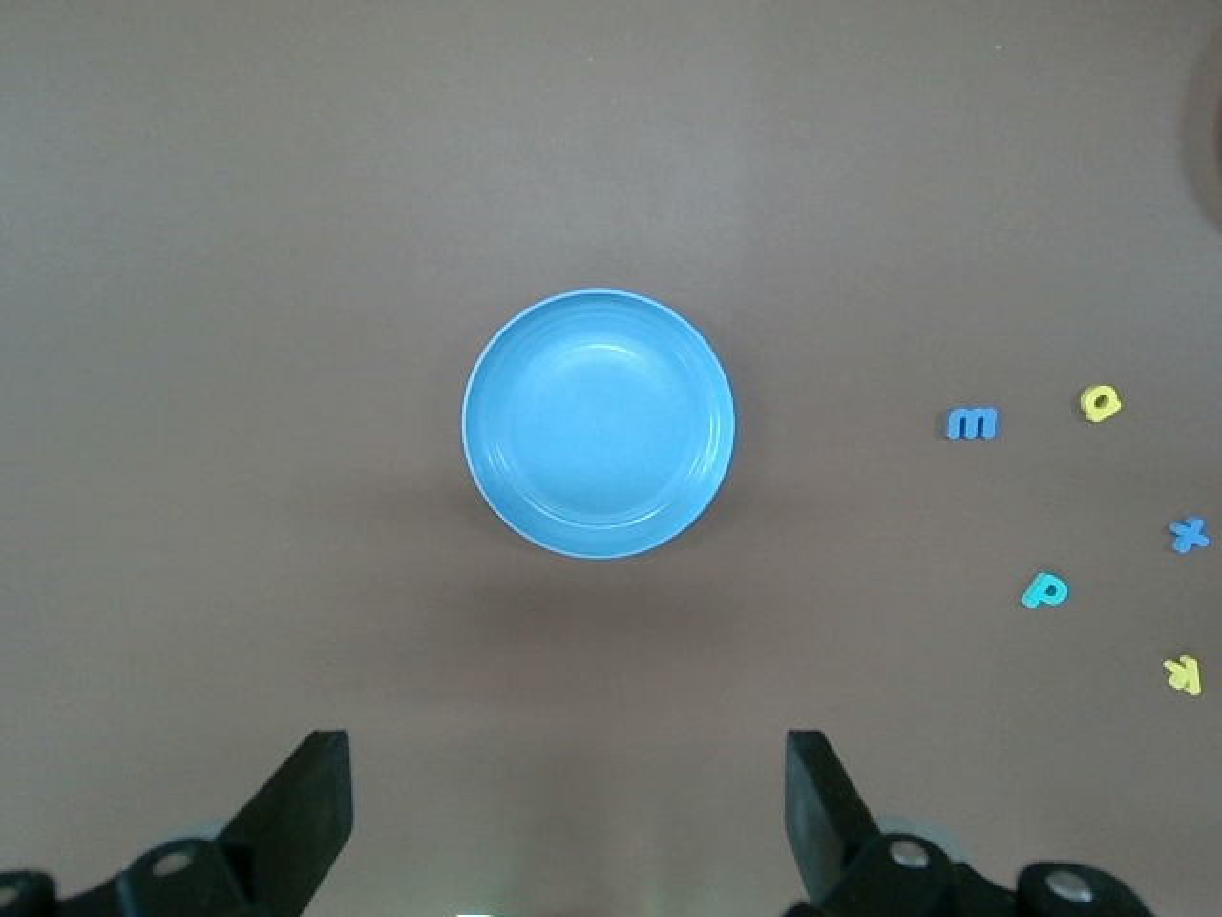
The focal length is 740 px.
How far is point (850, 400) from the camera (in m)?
0.559
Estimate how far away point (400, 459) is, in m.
0.561
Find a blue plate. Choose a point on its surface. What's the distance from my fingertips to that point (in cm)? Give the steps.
Where the fingertips would meet: at (570, 746), depth ≈ 16.4 cm
Blue plate: at (600, 405), depth ≈ 54.9 cm
Forward = object depth - fingertip depth = 54.9 - 16.4 = 38.5 cm
Right of the fingertips ≈ -0.2 cm
Down from the fingertips ≈ -10.7 cm
Total distance = √(forward² + right² + down²) = √(38.5² + (-0.2)² + (-10.7)²) = 40.0 cm
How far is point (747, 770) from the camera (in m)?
0.617
